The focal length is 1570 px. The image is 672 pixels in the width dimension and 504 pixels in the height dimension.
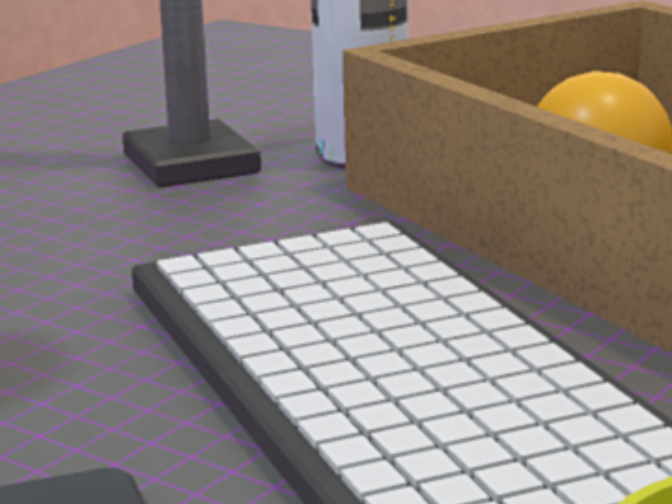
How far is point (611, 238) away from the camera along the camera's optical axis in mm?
644

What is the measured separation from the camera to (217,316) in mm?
629

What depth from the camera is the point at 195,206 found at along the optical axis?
2.658 feet

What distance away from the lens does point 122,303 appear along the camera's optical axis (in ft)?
2.261

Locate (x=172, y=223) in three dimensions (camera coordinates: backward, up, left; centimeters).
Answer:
(-78.7, 1.5, 8.2)

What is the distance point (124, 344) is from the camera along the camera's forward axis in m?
0.647

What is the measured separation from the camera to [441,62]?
82.3 centimetres

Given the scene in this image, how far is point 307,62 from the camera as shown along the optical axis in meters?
1.096

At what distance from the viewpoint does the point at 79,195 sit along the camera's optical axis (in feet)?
2.732

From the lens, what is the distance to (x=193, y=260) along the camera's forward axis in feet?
2.260
